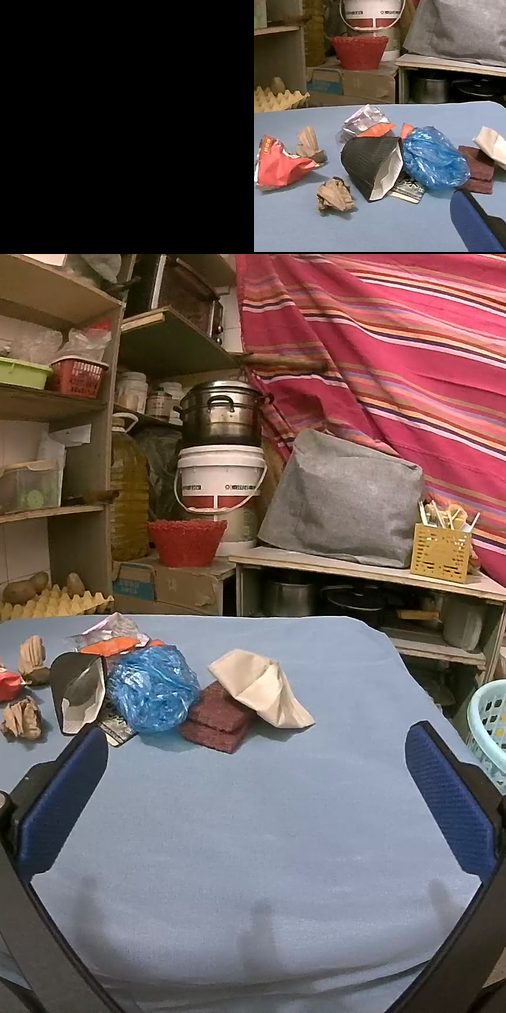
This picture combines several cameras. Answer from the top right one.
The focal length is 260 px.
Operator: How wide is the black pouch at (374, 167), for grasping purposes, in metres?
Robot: 0.077
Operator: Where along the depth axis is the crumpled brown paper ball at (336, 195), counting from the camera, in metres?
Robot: 0.294
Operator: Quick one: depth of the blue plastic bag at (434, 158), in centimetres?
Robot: 32.6
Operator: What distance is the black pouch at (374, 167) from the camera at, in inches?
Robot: 12.4
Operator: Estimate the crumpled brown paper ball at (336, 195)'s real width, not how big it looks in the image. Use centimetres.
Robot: 4.3
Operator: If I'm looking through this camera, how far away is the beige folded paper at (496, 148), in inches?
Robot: 12.9
